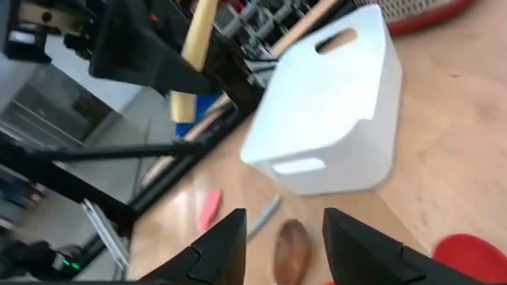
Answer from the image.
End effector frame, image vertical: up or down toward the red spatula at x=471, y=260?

Down from the camera's view.

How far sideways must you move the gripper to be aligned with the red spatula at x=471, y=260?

Roughly 5.1 in to the right.

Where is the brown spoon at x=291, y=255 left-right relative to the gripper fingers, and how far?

1.0 in to the right, more or less.

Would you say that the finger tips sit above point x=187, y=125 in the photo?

No.

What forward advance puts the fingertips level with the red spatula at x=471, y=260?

2.5 in ahead.

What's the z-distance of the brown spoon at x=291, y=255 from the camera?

The camera is 11.7 in from the brown spoon at x=291, y=255.

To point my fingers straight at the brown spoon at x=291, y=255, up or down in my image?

Go down to aim at the brown spoon at x=291, y=255.

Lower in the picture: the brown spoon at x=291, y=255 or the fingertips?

In the picture, the brown spoon at x=291, y=255 appears lower than the fingertips.

